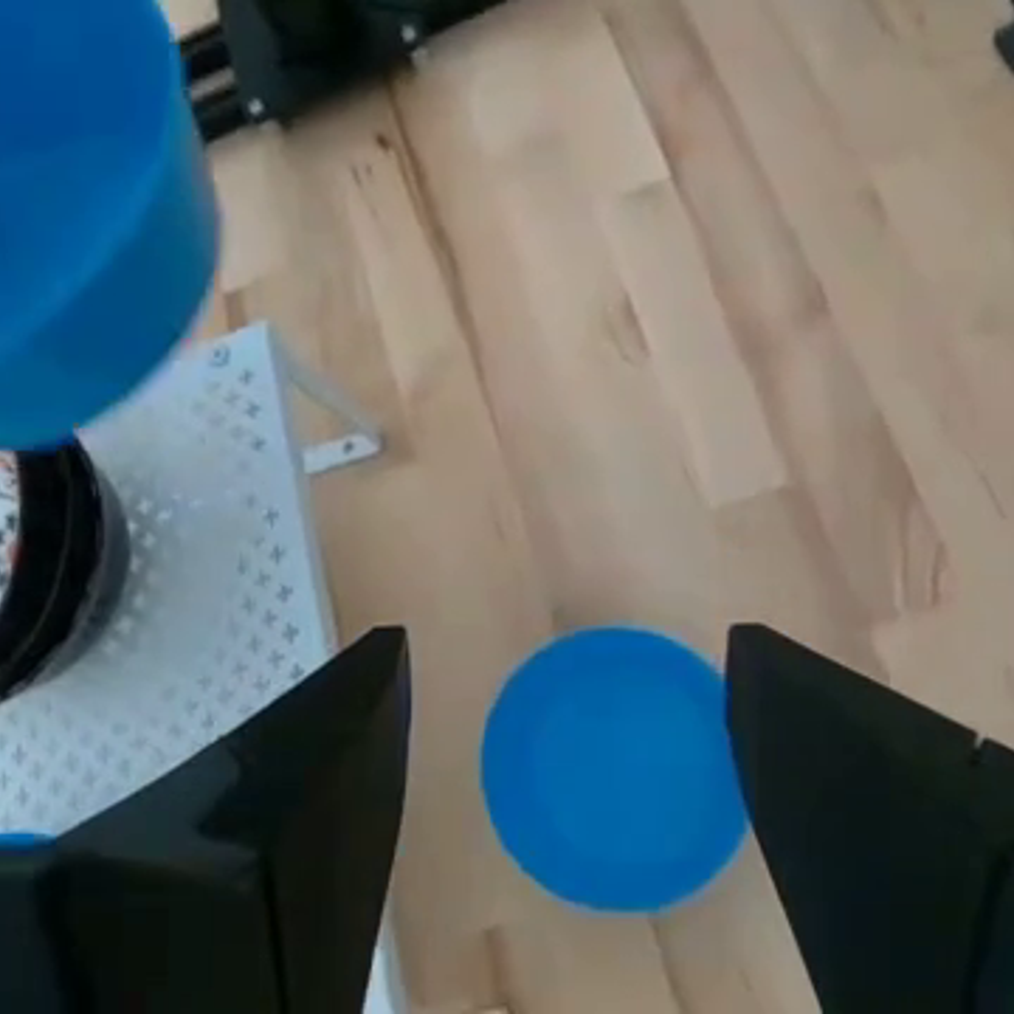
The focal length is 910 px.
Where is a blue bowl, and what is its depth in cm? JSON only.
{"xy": [612, 790], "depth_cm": 43.3}
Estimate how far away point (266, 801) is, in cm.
6.4
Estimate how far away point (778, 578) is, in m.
0.442
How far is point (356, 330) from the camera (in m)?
0.542
